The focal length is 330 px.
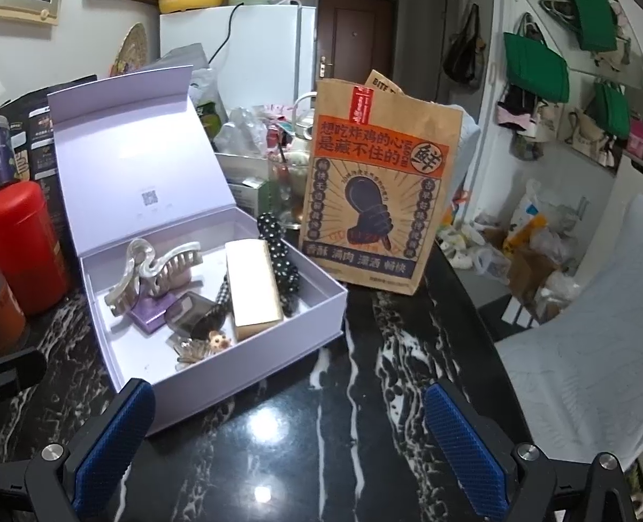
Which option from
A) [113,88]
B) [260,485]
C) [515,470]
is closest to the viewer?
[515,470]

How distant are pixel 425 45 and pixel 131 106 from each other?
10.773 feet

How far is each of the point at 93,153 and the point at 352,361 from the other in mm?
419

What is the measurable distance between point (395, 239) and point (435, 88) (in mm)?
3029

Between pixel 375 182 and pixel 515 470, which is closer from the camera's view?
pixel 515 470

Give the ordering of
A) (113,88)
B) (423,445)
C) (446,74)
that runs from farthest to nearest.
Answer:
(446,74)
(113,88)
(423,445)

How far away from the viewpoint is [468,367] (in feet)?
1.036

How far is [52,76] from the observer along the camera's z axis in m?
0.451

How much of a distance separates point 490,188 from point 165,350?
2.119 m

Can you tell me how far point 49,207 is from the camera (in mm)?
349

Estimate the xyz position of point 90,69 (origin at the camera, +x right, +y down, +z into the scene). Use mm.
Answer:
(-575, -515, 589)

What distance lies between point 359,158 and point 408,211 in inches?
3.10

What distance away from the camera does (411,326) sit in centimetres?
36.1

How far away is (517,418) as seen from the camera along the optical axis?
262 mm

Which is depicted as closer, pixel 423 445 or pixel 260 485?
pixel 260 485

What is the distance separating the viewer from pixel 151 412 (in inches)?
3.73

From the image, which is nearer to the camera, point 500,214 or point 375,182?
point 375,182

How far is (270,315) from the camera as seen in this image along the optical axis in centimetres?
29.7

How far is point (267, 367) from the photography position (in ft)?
0.914

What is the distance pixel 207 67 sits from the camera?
1.818 ft

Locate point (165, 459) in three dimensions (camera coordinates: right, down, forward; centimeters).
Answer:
(-12.1, 15.5, 20.3)

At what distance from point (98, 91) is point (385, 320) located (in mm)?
491

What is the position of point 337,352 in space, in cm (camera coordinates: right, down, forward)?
(1.7, 9.1, 32.0)
